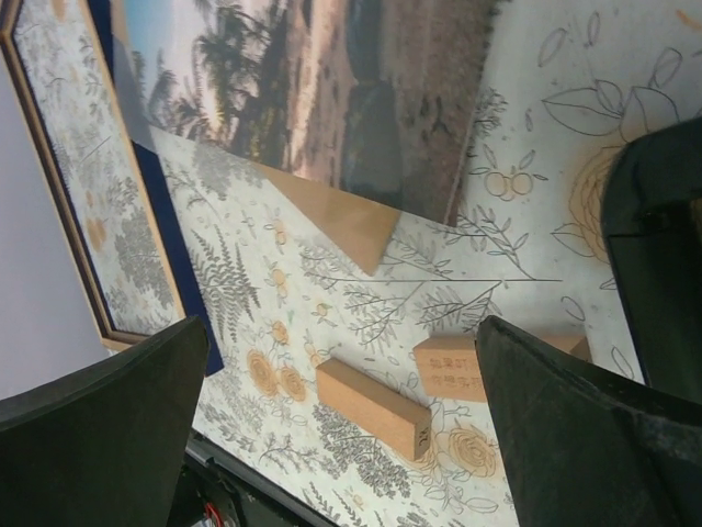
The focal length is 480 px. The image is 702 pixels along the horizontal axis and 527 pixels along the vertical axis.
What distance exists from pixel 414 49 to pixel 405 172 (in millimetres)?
48

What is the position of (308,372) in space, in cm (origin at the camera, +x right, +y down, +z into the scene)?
(-2.9, 7.4, 32.0)

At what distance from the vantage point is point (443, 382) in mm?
213

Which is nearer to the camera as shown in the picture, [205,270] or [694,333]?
[694,333]

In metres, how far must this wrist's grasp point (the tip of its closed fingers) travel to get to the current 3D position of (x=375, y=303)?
0.104

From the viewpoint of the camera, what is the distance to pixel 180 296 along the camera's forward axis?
1.311 ft

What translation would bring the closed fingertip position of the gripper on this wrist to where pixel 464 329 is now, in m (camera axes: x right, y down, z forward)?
(0.054, 0.010, 0.065)

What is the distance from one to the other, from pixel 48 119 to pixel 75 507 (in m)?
0.648

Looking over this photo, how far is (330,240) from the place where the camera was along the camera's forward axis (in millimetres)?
263

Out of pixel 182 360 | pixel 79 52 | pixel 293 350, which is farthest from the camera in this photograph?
pixel 79 52

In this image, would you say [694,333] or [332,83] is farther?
[332,83]

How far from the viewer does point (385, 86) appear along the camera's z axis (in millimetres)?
201

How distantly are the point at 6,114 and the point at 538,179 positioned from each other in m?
0.771

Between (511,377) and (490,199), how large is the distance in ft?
0.285

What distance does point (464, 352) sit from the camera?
200mm

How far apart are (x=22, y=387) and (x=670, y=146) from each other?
0.836 meters

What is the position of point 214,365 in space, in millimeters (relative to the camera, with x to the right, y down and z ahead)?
(-121, 90, 417)

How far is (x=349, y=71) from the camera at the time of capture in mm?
214

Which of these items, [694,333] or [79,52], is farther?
[79,52]

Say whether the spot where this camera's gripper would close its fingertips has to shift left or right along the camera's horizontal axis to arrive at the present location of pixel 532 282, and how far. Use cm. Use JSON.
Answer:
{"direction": "right", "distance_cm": 7.3}

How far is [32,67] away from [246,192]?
0.458 metres

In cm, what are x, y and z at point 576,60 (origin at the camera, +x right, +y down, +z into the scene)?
(7.2, -6.4, 15.1)

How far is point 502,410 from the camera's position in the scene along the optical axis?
0.412ft

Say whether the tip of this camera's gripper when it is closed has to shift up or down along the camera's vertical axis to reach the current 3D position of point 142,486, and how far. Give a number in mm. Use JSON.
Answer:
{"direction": "down", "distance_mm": 29}

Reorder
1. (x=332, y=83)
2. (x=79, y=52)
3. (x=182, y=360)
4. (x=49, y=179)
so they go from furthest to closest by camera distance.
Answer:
(x=49, y=179) → (x=79, y=52) → (x=332, y=83) → (x=182, y=360)

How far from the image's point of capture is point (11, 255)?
0.675 metres

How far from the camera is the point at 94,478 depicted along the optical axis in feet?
0.269
